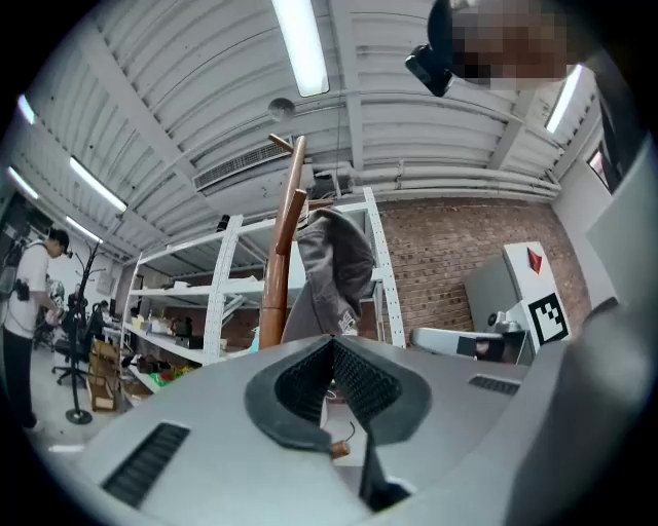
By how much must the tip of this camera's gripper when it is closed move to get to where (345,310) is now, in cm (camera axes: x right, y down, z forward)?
(1.5, 1.8, 10.4)

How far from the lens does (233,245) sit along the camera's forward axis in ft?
3.17

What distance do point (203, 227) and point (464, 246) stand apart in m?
3.47

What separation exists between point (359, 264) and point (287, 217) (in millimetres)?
122

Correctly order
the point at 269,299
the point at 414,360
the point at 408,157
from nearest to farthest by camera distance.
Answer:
1. the point at 414,360
2. the point at 269,299
3. the point at 408,157

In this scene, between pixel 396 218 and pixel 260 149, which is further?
pixel 396 218

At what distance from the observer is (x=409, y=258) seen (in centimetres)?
137.1

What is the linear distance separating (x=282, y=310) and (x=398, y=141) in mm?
1952

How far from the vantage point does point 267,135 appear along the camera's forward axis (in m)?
1.25

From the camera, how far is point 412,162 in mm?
1561

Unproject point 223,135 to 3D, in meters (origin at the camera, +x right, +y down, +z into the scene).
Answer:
(-1.084, -1.293, 1.141)

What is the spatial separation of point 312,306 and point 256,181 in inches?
65.64

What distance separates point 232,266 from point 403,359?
6.243 feet

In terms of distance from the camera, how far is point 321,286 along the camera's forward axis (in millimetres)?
187

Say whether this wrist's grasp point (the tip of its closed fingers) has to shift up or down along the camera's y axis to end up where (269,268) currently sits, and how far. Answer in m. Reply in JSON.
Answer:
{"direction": "up", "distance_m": 0.043}

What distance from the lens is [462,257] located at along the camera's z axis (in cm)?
128.2

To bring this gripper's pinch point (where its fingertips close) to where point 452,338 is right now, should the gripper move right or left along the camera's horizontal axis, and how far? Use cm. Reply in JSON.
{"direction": "right", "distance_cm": 12.5}

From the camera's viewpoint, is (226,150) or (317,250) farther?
(226,150)

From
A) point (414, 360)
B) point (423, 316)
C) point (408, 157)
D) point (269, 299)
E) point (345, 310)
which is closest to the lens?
point (414, 360)

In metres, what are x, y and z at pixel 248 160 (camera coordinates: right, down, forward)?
(-0.778, -0.963, 1.237)

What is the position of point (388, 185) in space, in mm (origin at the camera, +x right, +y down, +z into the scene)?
(600, -777, 1446)

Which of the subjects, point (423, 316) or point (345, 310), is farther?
point (423, 316)

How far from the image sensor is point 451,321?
1.08m

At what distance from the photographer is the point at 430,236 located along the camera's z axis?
1.43 meters

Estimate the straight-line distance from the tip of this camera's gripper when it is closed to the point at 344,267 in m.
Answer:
0.13

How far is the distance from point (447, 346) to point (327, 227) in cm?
21.5

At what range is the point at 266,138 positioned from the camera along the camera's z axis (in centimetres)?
127.3
